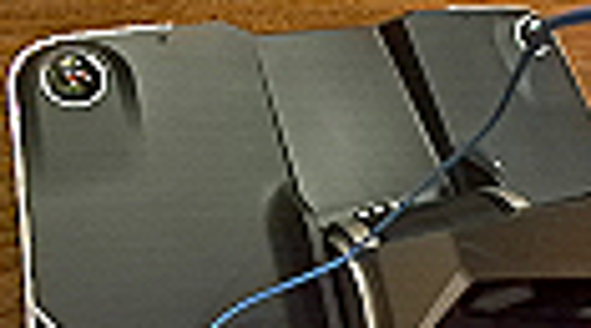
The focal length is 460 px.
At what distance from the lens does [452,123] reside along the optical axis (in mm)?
510

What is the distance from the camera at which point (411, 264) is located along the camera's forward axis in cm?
30.0

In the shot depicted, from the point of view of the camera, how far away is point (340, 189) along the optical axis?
0.476m

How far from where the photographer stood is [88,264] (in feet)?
1.264

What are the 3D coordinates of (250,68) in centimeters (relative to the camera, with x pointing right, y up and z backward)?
(-4.5, 9.8, -47.0)

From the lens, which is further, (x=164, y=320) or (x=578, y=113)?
(x=578, y=113)

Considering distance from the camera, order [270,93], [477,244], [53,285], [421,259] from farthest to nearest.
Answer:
1. [270,93]
2. [53,285]
3. [421,259]
4. [477,244]

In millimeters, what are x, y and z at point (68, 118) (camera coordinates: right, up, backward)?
(-197, 40, -416)

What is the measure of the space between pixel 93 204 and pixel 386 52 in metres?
0.375

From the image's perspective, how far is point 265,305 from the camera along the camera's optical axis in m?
0.385

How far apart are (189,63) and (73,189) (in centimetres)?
15.7

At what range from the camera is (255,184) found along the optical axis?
0.427m

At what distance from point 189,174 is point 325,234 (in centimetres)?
13.7

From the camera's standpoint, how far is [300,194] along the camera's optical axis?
1.516ft

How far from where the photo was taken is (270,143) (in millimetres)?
444

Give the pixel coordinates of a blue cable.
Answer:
(441,169)

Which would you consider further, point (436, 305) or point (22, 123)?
point (22, 123)

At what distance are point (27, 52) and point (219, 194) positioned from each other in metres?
0.209
